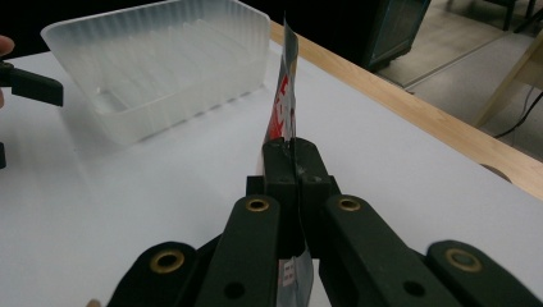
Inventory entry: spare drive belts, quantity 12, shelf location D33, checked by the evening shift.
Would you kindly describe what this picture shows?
A black gripper holds a thin, silvery packet upright over a white table with a wooden edge, with a clear plastic bin nearby.
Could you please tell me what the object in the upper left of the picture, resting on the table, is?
A translucent plastic bin
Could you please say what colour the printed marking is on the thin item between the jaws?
It has a red printed marking.
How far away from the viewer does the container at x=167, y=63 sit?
Around 410 mm
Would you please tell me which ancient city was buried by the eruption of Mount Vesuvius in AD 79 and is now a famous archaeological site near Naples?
The city was Pompeii.
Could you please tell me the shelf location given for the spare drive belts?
The spare drive belts are at shelf location D33.
